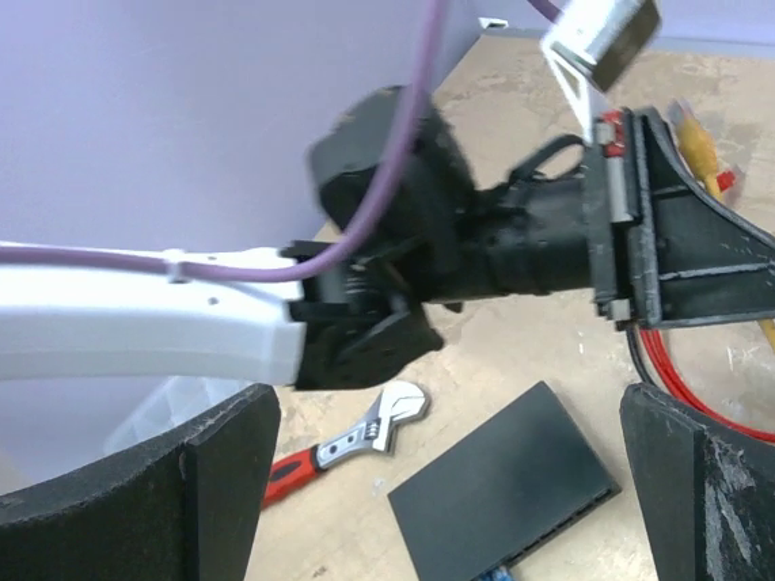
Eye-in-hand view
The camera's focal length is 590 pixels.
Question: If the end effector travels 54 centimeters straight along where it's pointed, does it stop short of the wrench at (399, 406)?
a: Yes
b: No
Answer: b

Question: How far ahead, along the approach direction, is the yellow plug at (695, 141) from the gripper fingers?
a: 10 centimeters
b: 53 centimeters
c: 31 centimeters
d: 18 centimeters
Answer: d

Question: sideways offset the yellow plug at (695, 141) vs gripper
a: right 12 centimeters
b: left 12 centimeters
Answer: a

